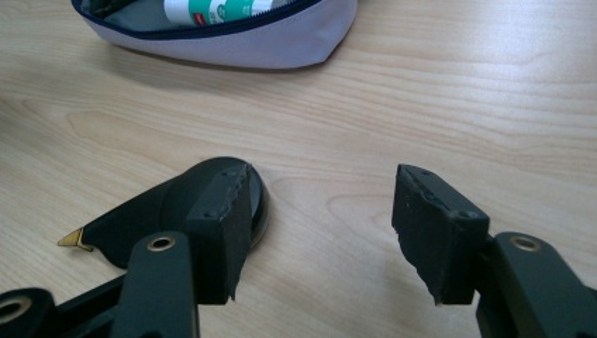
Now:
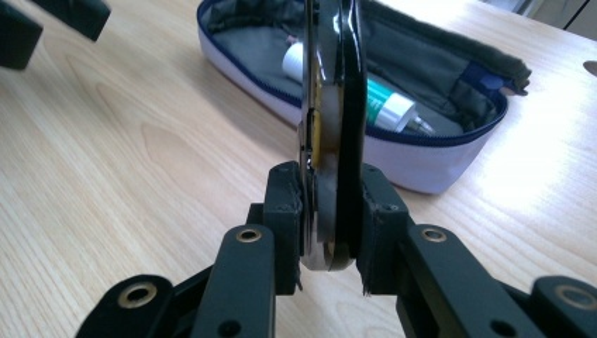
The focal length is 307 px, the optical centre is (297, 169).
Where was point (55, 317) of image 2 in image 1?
[30, 265]
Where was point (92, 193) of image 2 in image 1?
[38, 178]
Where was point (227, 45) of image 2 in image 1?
[117, 21]
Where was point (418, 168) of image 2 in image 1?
[289, 43]
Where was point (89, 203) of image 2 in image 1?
[37, 185]
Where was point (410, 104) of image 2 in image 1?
out of view
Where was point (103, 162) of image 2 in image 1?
[41, 154]
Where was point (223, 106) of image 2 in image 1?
[131, 74]
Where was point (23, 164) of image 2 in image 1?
out of view
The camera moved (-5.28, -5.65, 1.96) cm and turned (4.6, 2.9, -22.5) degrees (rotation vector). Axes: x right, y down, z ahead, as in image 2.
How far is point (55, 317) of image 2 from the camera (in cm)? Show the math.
Match in image 1: (30, 265)
Lens distortion: small
Corrected for the turn = (30, 265) rotated by (-4.6, -2.9, 22.5) degrees = (-25, 176)
Disparity in y = 176 − 317 = -141 px
Pixels from centre = 176 − 169 = 7 px
Depth = (focal length × move down − pixels from centre × move ahead) / disparity = (307 × (-5.65) − 7 × 1.96) / (-141) = (-1734.55 − 13.72) / (-141) = -1748.27 / (-141) = 12.4 cm
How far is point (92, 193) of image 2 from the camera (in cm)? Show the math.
Match in image 1: (38, 178)
Lens distortion: small
Corrected for the turn = (38, 178) rotated by (-4.6, -2.9, 22.5) degrees = (25, 96)
Disparity in y = 96 − 193 = -97 px
Pixels from centre = 96 − 169 = -73 px
Depth = (focal length × move down − pixels from centre × move ahead) / disparity = (307 × (-5.65) − (-73) × 1.96) / (-97) = (-1734.55 − (-143.08)) / (-97) = -1591.47 / (-97) = 16.4 cm
